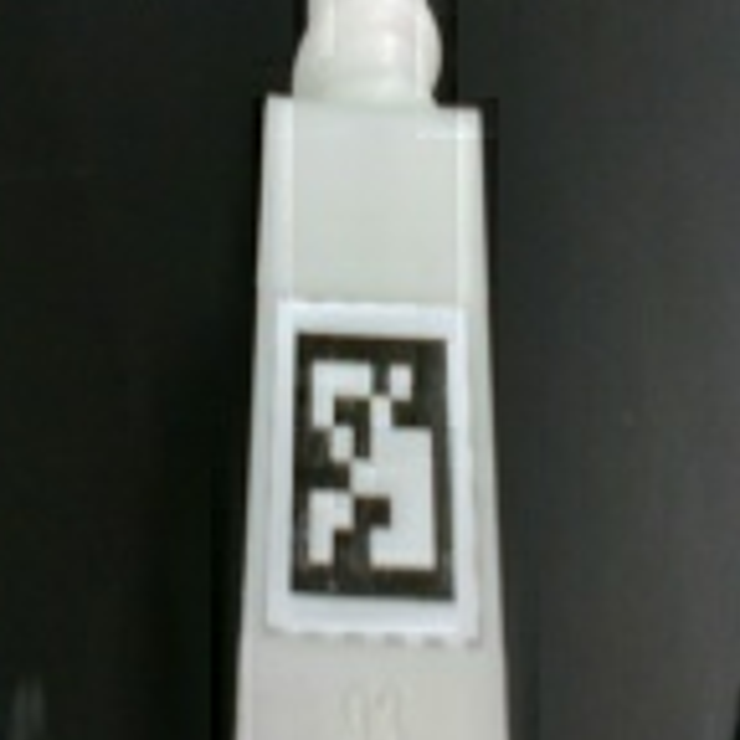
Q1. What's the camera depth reading for the spot at (583, 501)? In centimeters, please. No need to be exact.
A1. 13 cm

Q2. Estimate depth: the spot at (28, 280). In centimeters, please. No need to be exact.
A2. 14 cm

Q3. Figure out whether the spot at (439, 377) or the spot at (665, 531) is nearer the camera.
A3. the spot at (439, 377)

